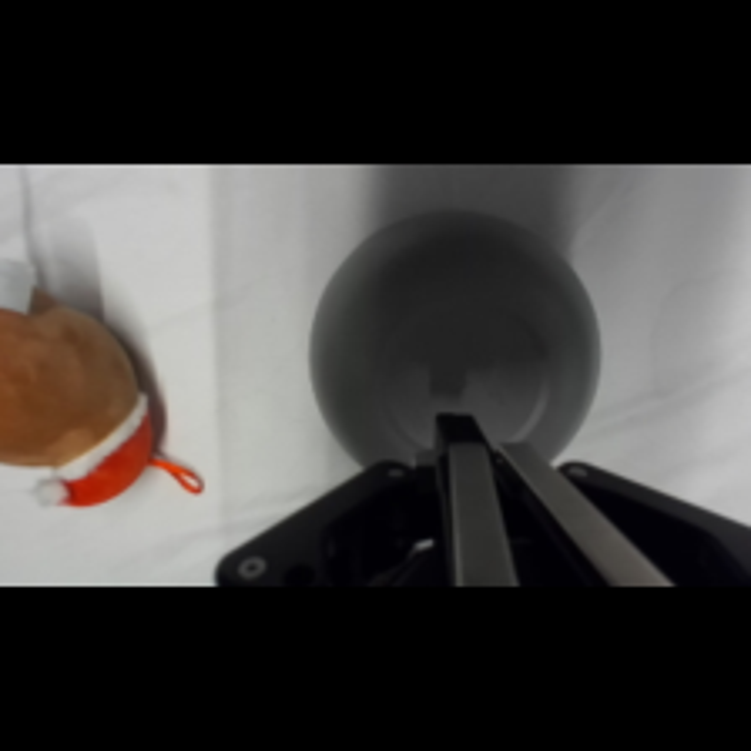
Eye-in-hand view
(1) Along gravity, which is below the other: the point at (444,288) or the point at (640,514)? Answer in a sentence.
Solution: It's the point at (444,288).
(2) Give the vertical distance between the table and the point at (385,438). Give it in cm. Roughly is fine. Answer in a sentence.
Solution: It's 6 cm up.
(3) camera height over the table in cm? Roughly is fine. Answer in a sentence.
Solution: The camera is at 25 cm.
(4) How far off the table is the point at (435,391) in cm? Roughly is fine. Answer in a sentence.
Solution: It's 6 cm up.
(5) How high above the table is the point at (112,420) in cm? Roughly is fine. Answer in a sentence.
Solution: It's 4 cm up.
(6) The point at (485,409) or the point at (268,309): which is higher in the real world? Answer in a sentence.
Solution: The point at (485,409) is higher.
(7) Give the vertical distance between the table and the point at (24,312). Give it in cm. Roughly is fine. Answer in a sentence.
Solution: It's 6 cm up.
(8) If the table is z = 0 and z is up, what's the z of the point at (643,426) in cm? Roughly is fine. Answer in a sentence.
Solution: Its height is 0 cm.
